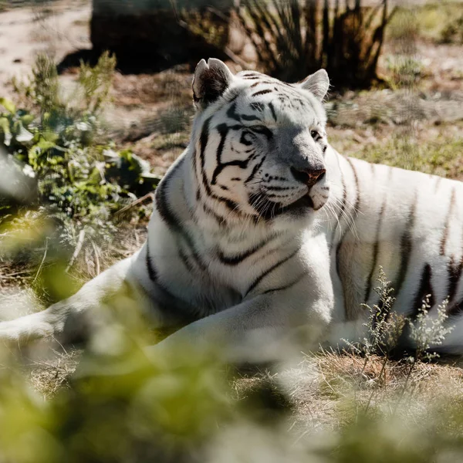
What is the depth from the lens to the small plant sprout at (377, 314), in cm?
647.1
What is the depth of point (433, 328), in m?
6.077
